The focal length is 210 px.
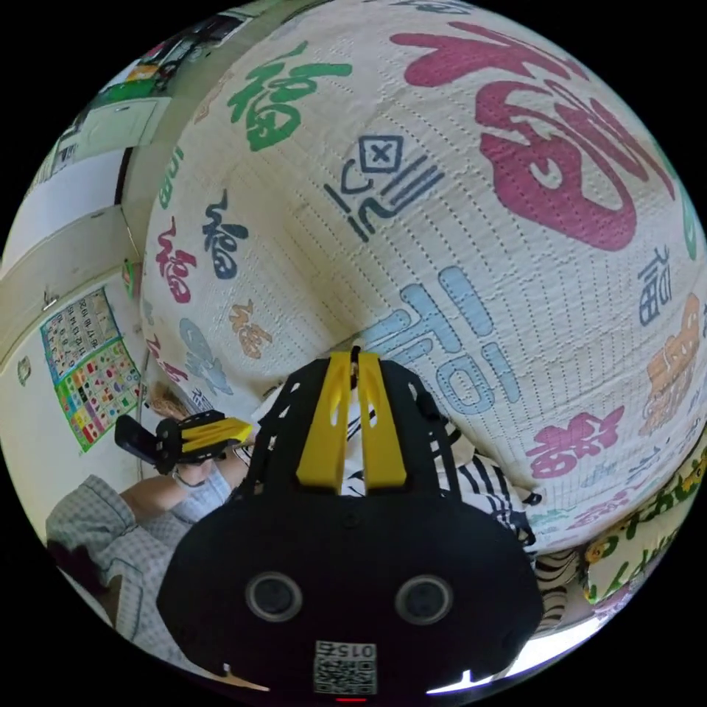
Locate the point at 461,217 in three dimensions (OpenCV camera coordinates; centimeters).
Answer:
(5.4, -6.8, 7.8)

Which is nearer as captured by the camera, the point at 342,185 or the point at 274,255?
the point at 342,185

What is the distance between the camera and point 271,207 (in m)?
0.11

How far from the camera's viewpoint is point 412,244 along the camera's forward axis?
96mm

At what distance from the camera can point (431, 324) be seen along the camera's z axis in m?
0.12

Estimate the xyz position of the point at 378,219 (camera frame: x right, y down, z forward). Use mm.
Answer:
(15, -74, 96)

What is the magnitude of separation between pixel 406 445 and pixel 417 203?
110 mm

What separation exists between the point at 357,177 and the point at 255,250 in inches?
3.66

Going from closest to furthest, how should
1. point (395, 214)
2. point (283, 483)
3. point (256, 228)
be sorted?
point (283, 483) → point (395, 214) → point (256, 228)

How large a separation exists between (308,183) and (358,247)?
0.05 meters

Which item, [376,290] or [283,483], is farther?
[376,290]

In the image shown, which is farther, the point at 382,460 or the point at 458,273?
the point at 458,273

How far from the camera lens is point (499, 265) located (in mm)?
82

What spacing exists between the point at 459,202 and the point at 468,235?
0.02 meters

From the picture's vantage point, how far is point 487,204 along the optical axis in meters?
0.07

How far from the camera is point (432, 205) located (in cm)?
8.1

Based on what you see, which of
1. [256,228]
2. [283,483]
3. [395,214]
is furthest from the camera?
[256,228]

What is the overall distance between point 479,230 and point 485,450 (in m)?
0.17

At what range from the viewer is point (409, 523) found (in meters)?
0.04

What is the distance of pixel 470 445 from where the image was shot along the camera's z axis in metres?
0.15

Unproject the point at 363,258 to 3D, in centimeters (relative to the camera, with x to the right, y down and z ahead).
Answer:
(0.8, -5.6, 11.0)

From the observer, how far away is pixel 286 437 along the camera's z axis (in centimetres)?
7.0

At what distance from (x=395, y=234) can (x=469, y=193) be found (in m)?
0.04
